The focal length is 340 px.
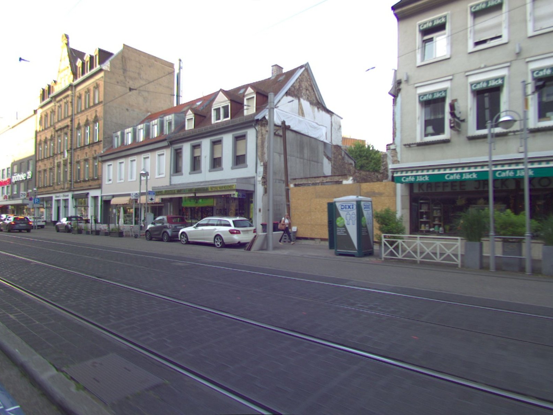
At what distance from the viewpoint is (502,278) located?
30.3 ft

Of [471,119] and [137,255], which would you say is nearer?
[137,255]

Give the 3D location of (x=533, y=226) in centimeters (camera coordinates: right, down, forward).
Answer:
(769, 55, 1076)

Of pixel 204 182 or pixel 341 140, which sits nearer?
pixel 204 182

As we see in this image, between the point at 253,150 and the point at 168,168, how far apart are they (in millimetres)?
9301

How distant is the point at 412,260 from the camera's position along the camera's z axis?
12.5 m

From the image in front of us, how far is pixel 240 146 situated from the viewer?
73.8 feet

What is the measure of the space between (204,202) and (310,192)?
8810mm

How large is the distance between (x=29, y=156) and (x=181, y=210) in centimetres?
3747

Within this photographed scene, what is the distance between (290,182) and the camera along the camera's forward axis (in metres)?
19.6

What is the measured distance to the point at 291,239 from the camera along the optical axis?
19306 millimetres

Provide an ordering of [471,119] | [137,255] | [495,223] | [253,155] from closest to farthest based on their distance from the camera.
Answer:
[495,223], [137,255], [471,119], [253,155]

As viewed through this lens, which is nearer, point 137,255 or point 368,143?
point 137,255

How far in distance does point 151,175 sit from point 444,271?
24.4 metres

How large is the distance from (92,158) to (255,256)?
29.9m

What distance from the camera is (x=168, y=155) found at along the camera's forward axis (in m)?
27.3

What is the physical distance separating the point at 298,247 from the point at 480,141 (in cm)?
881

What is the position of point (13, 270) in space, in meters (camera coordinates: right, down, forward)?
(-6.55, 1.53, 8.27)

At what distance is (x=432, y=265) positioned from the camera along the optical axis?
37.2 feet

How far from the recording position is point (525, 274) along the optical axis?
985 centimetres

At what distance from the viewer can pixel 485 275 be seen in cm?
979

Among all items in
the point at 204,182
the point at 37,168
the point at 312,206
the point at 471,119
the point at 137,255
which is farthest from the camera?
the point at 37,168

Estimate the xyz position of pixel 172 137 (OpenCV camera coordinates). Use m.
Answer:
(-8.36, -5.45, 27.21)
